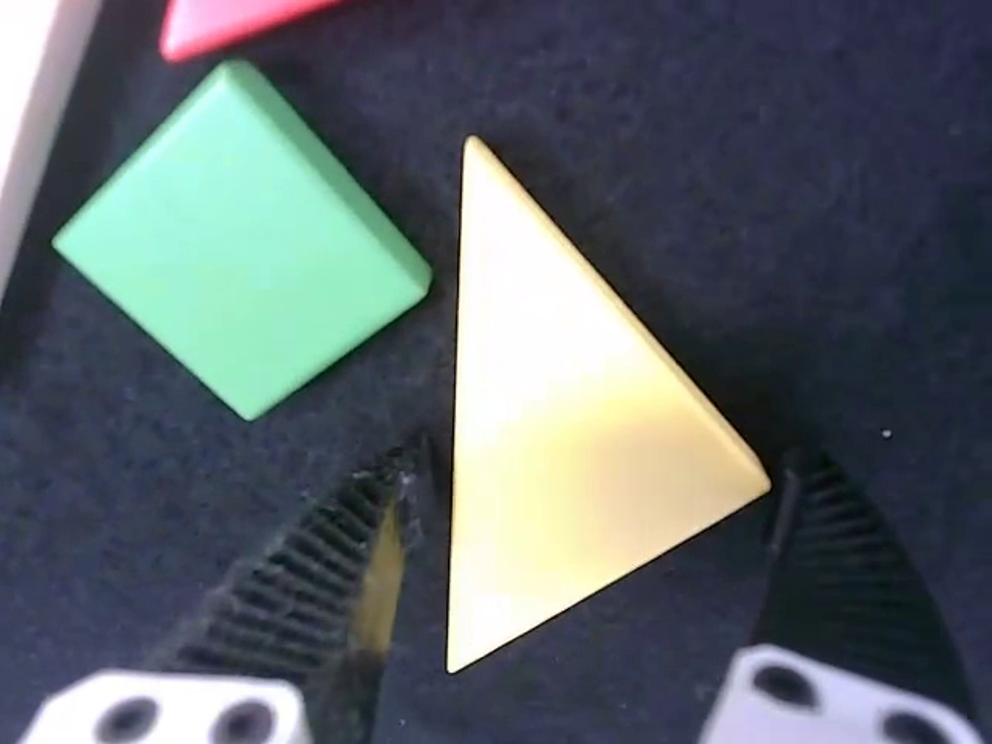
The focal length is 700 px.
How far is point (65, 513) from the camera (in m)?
0.130
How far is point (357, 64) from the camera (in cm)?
8.9
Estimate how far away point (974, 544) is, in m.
0.119
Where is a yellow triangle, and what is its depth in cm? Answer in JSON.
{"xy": [575, 450], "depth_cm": 11.0}
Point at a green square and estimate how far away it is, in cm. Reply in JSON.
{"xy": [234, 242], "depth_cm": 9.1}
